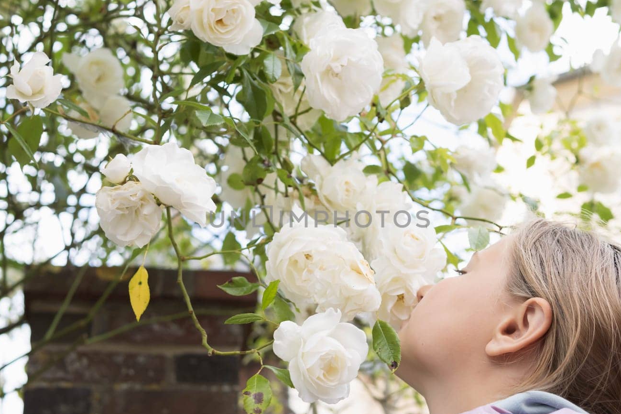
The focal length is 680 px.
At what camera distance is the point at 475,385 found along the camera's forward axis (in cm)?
105

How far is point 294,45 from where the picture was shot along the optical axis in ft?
3.27

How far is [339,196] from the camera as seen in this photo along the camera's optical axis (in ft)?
3.08

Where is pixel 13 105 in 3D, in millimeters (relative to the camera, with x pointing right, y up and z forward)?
(-568, 193, 1313)

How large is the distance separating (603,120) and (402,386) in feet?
3.79

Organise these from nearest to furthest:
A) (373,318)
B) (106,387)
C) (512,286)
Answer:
(373,318) → (512,286) → (106,387)

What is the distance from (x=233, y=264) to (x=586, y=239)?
63 cm

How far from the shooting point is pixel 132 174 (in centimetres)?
74

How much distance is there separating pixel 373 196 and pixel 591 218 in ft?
2.07

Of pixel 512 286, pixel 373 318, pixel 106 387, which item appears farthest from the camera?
pixel 106 387

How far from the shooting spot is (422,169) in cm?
168

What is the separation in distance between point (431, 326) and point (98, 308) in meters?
0.75

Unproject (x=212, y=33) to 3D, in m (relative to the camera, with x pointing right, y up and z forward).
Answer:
(-0.12, 0.21, 0.83)

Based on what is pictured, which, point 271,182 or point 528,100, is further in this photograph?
point 528,100

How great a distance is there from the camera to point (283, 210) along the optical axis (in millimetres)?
1012

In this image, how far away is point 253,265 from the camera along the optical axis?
0.84 meters

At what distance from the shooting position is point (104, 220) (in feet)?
2.35

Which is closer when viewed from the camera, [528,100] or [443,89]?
[443,89]

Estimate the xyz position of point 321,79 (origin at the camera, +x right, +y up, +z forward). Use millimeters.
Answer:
(14, 159, 855)

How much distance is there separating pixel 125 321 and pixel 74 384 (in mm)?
161

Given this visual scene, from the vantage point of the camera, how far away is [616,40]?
147 cm

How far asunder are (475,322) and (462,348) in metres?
0.05
